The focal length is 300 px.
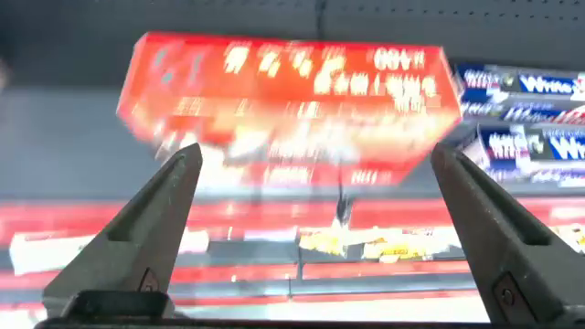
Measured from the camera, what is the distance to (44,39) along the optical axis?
0.376m

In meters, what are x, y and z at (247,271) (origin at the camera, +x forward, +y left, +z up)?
(0.695, 0.106, -0.251)

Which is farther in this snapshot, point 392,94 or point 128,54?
point 128,54

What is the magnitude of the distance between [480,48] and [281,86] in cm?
39.8

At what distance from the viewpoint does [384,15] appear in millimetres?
467

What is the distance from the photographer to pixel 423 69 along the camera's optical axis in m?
0.233

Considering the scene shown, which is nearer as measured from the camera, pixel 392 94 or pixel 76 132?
pixel 392 94

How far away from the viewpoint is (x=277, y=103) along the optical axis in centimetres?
20.8

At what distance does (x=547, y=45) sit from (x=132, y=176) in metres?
0.623

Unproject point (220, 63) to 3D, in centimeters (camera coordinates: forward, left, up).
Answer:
(21.8, 5.3, 7.5)

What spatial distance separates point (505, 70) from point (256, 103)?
1.026 ft

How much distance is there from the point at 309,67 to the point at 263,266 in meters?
0.575

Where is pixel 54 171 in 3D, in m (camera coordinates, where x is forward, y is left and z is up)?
(0.301, 0.244, -0.007)

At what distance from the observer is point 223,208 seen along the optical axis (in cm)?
30.4

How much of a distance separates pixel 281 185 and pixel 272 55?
0.138 metres

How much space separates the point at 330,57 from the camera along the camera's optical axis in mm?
231

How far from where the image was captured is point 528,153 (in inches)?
11.39

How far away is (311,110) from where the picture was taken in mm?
217

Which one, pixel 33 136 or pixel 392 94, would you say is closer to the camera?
pixel 392 94

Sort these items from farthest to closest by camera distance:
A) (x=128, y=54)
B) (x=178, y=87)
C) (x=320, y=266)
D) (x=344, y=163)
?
(x=320, y=266)
(x=128, y=54)
(x=344, y=163)
(x=178, y=87)

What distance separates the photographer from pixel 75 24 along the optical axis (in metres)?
0.392

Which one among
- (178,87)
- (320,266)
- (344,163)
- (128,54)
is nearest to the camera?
(178,87)

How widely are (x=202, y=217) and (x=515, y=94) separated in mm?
367
